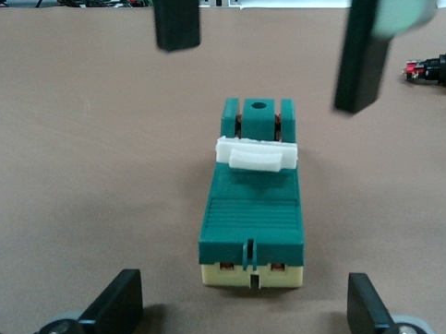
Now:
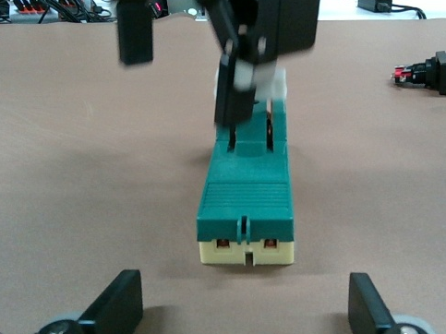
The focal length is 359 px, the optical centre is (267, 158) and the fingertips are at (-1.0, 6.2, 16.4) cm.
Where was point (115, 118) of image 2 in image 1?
[115, 116]
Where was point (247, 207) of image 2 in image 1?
[254, 227]
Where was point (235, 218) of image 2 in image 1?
[241, 241]
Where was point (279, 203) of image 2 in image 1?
[288, 224]
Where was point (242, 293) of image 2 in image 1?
[247, 319]
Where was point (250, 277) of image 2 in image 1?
[256, 301]
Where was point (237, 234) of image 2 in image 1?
[243, 259]
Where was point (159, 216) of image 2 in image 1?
[159, 227]
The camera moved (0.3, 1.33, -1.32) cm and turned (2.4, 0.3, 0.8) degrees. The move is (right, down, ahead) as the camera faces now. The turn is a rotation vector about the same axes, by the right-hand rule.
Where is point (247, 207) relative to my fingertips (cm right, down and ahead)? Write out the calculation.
In image 1: (254, 227)
Lens distortion: small
Without the rotation = (254, 227) rotated by (-2.4, -0.3, -0.8) degrees = (253, 243)
Disparity in y = 243 - 207 = 36 px
Pixels from centre = 243 - 158 = 85 px
Depth = (focal length * move down - pixels from centre * move ahead) / disparity = (359 * 1.33 - 85 * (-1.32)) / 36 = (477.47 - (-112.2)) / 36 = 589.67 / 36 = 16.4 cm
Right of the camera = (x - centre x) * depth / focal length = (247 - 267) * 16.4 / 359 = -0.9 cm
Down from the camera = (y - centre y) * depth / focal length = (207 - 158) * 16.4 / 359 = 2.2 cm
From the fingertips = (right, down, depth) - fingertips = (-0.9, 2.2, 16.4) - (-1.0, 6.2, 16.4) = (0.1, -4.0, 0.0) cm
Between the fingers? no
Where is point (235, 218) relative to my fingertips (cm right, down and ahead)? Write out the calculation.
In image 1: (241, 241)
Lens distortion: small
Without the rotation = (241, 241) rotated by (-2.4, -0.3, -0.8) degrees = (240, 257)
Disparity in y = 257 - 218 = 39 px
Pixels from centre = 257 - 158 = 99 px
Depth = (focal length * move down - pixels from centre * move ahead) / disparity = (359 * 1.33 - 99 * (-1.32)) / 39 = (477.47 - (-130.68)) / 39 = 608.15 / 39 = 15.6 cm
Right of the camera = (x - centre x) * depth / focal length = (235 - 267) * 15.6 / 359 = -1.4 cm
Down from the camera = (y - centre y) * depth / focal length = (218 - 158) * 15.6 / 359 = 2.6 cm
From the fingertips = (right, down, depth) - fingertips = (-1.4, 2.6, 15.6) - (-1.0, 6.2, 16.4) = (-0.4, -3.6, -0.8) cm
Between the fingers? no
